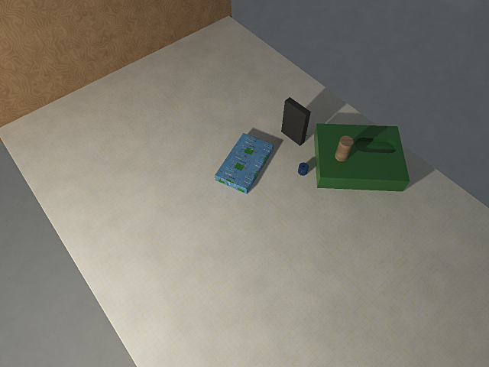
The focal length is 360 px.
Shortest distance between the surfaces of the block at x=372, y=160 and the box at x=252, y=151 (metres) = 0.103
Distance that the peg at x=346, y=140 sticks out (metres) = 0.056
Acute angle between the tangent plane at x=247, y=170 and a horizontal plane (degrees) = 0
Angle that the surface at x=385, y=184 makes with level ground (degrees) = 90
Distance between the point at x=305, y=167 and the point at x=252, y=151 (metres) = 0.132
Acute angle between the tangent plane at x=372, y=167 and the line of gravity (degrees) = 90
